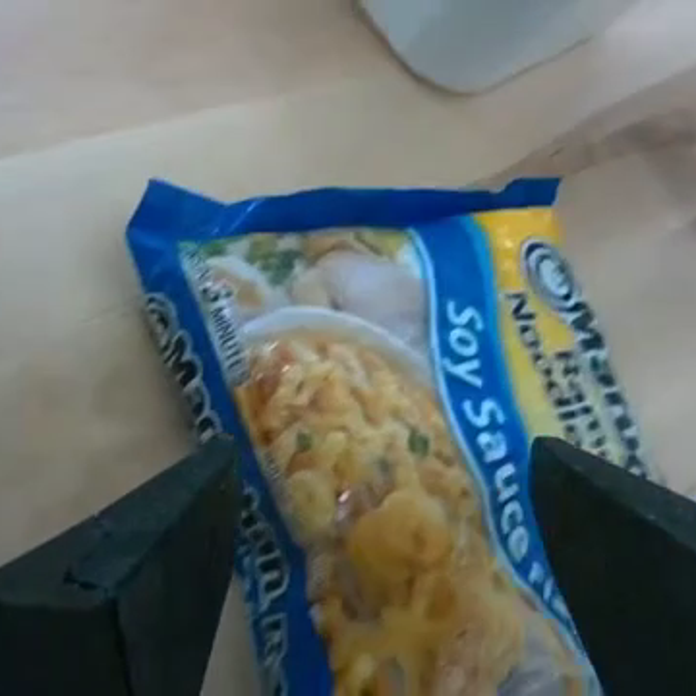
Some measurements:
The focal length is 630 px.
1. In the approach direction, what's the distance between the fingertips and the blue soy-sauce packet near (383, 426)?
I'd say 0.8 centimeters.
